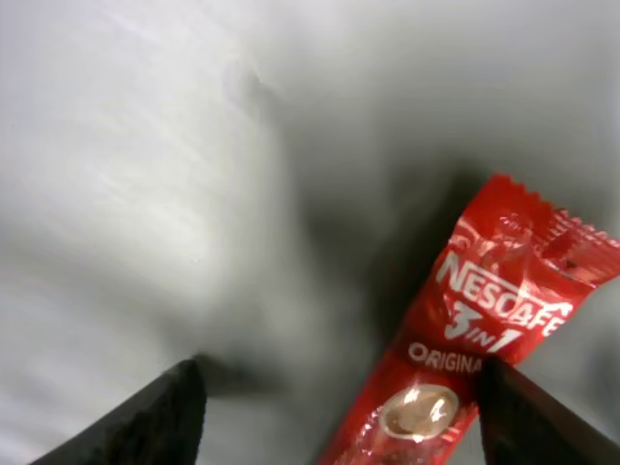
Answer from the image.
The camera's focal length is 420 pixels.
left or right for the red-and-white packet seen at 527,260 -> right
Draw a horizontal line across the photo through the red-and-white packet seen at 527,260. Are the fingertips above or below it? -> below
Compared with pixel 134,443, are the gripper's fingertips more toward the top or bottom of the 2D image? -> top
